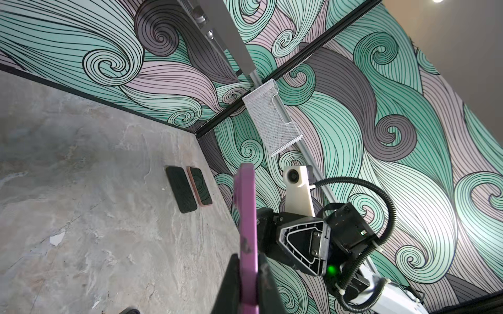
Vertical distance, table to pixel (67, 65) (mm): 32
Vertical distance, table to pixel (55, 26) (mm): 100
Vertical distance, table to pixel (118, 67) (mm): 88
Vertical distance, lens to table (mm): 368
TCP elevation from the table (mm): 318
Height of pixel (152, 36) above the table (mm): 209
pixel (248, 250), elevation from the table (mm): 331
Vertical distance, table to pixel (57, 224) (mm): 0
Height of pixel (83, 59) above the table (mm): 62
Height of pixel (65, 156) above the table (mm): 0
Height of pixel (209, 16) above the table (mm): 356
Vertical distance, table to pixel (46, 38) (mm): 68
